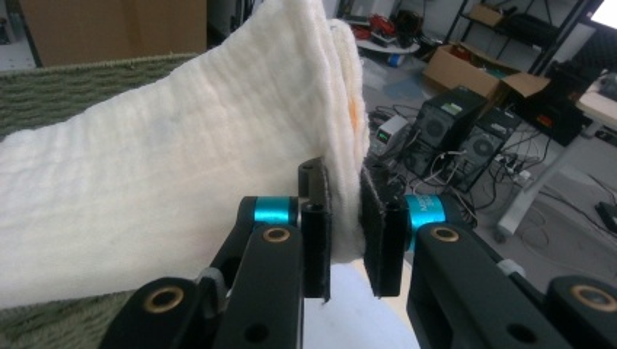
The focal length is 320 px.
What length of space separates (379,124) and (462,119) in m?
0.544

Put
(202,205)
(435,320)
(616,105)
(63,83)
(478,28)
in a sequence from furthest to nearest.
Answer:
(478,28) → (616,105) → (63,83) → (202,205) → (435,320)

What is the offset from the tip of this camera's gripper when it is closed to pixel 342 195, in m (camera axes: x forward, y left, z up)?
(-0.017, -0.002, 0.000)

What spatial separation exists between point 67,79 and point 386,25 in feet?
8.735

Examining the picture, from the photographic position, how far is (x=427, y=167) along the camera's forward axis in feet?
5.092

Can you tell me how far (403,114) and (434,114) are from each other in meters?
0.682

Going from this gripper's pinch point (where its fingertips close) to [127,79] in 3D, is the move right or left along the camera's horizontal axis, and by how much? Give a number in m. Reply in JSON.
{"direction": "left", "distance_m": 0.224}

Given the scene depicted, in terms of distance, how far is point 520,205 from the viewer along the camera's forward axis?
1496 millimetres

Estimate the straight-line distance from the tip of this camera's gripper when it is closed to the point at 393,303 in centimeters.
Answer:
27.7

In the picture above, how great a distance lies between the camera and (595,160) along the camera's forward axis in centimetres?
137.5

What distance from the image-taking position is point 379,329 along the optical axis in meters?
0.316

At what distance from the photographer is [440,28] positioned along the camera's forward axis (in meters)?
2.817

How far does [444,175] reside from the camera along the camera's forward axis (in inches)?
62.12

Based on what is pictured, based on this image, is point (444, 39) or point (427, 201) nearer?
point (427, 201)

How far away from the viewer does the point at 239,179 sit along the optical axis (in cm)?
15.9

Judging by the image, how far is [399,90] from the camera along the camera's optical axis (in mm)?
2338

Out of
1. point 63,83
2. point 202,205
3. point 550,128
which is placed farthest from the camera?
point 550,128

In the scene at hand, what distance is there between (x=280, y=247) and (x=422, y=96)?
249.8 cm

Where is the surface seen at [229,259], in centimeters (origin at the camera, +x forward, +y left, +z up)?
(6.9, 1.7, -1.9)

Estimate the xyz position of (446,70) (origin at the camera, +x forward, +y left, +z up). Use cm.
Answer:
(232.2, -101.7, 76.3)

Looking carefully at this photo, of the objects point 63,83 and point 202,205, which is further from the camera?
point 63,83

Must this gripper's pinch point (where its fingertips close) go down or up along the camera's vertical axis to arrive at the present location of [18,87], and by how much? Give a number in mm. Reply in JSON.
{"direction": "up", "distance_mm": 93}

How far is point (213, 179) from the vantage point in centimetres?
15.9

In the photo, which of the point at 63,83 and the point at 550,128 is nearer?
the point at 63,83

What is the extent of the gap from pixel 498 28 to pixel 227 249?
3089 mm

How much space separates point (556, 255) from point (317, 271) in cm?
175.6

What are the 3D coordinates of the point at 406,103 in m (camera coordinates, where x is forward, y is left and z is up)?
(2.202, -0.687, 0.488)
